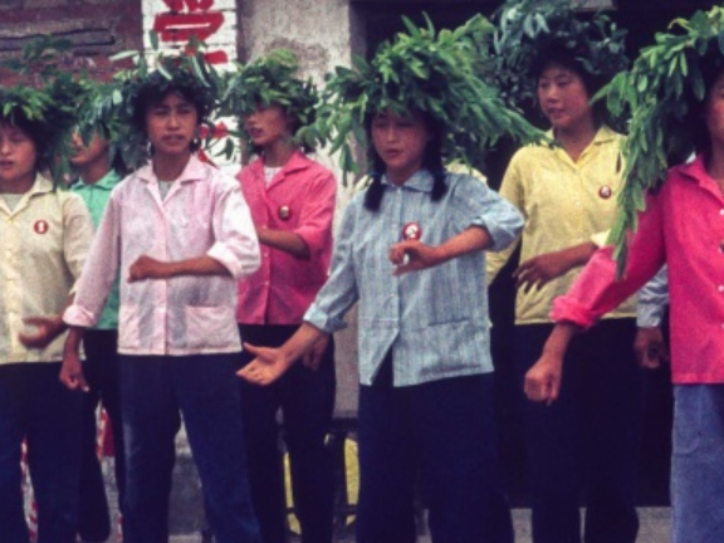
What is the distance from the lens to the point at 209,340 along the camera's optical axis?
7.24m

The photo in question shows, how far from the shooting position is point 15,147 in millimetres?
7841

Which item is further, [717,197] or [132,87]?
[132,87]

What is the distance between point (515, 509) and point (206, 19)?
3.03 meters

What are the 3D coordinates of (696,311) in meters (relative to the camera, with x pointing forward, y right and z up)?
(5.56, 0.89, -0.11)

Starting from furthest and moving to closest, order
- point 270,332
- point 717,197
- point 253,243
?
point 270,332 → point 253,243 → point 717,197

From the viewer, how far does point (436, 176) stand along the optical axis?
662 centimetres

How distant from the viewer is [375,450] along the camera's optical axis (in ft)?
21.3

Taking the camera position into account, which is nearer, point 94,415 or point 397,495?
point 397,495

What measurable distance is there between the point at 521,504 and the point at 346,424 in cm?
162

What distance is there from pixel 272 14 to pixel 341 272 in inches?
174

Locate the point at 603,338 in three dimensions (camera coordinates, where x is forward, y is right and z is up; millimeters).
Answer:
(7215, 833, -232)

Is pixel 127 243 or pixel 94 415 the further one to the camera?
pixel 94 415

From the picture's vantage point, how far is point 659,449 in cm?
1094

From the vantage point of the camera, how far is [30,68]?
907 cm

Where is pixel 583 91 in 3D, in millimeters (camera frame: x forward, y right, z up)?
(7503, 792, 644)

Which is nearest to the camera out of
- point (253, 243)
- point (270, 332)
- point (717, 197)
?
point (717, 197)

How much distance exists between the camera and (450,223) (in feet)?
21.4

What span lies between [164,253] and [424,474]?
55.5 inches

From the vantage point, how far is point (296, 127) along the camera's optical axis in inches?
348

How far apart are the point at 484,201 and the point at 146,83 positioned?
61.6 inches

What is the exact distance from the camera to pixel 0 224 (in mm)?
7804

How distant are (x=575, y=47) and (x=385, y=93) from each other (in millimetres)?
1167
